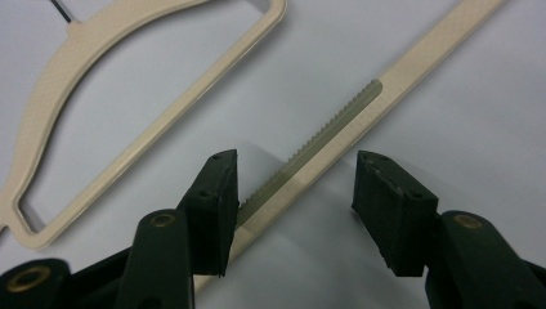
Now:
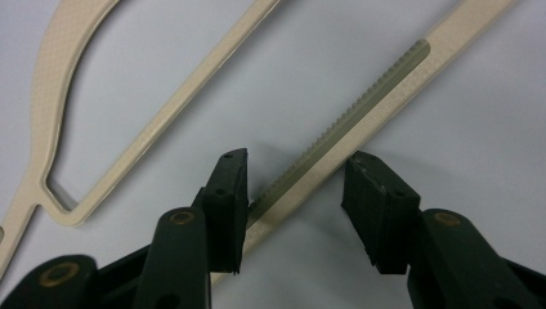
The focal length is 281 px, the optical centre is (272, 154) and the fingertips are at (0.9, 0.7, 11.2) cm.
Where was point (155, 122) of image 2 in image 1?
[134, 146]
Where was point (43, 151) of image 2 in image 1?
[21, 171]
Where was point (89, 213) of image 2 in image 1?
[57, 234]
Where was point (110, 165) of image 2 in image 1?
[85, 187]
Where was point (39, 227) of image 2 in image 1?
[3, 248]
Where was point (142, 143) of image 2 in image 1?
[120, 164]
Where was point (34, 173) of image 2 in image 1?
[7, 194]
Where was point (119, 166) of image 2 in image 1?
[94, 188]
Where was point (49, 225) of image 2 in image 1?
[13, 247]
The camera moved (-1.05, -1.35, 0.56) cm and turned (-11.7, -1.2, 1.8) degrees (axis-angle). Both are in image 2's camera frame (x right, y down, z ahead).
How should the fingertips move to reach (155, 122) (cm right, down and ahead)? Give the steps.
Match in image 1: (134, 146)
Lens distortion: small
With the camera's turn undone = (134, 146) rotated by (11.7, 1.2, -1.8) degrees = (137, 92)
Parallax in y = 92 - 122 = -30 px
Pixels from centre = 92 - 154 = -62 px
Depth = (focal length × move down - pixels from centre × move ahead) / parallax = (281 × (-1.35) - (-62) × 0.56) / (-30) = (-379.35 - (-34.72)) / (-30) = -344.63 / (-30) = 11.5 cm
Right of the camera = (x - centre x) × depth / focal length = (155 - 272) × 11.5 / 281 = -4.8 cm
Down from the camera = (y - centre y) × depth / focal length = (122 - 154) × 11.5 / 281 = -1.3 cm
Offset = (right, down, depth) - fingertips = (-4.8, -1.3, 11.5) - (0.9, 0.7, 11.2) = (-5.7, -2.0, 0.3) cm
If I closed now, would that point be between the fingertips? no
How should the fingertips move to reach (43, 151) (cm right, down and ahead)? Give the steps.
Match in image 1: (21, 171)
Lens distortion: small
With the camera's turn undone = (21, 171) rotated by (11.7, 1.2, -1.8) degrees = (30, 121)
Parallax in y = 121 - 151 = -30 px
Pixels from centre = 121 - 154 = -33 px
Depth = (focal length × move down - pixels from centre × move ahead) / parallax = (281 × (-1.35) - (-33) × 0.56) / (-30) = (-379.35 - (-18.48)) / (-30) = -360.87 / (-30) = 12.0 cm
Right of the camera = (x - centre x) × depth / focal length = (43 - 272) × 12.0 / 281 = -9.8 cm
Down from the camera = (y - centre y) × depth / focal length = (151 - 154) × 12.0 / 281 = -0.1 cm
Offset = (right, down, depth) - fingertips = (-9.8, -0.1, 12.0) - (0.9, 0.7, 11.2) = (-10.7, -0.8, 0.8) cm
If I closed now, would that point be between the fingertips? no
